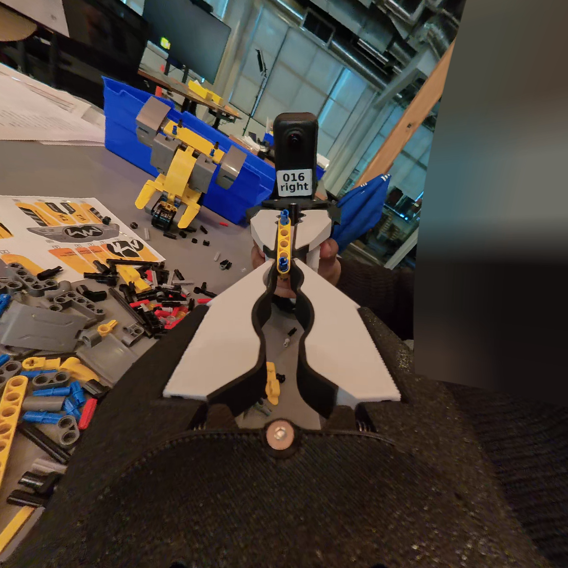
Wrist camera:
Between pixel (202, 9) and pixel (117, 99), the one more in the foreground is pixel (117, 99).
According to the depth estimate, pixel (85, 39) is 0.24 metres from the camera.
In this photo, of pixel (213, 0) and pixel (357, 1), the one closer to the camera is pixel (357, 1).
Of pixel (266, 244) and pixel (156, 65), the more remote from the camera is pixel (156, 65).
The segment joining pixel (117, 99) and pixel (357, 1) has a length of 5.09 metres.
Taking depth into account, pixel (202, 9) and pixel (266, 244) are 5.95 metres apart.
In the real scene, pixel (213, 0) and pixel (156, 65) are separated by 1.61 metres, point to point.
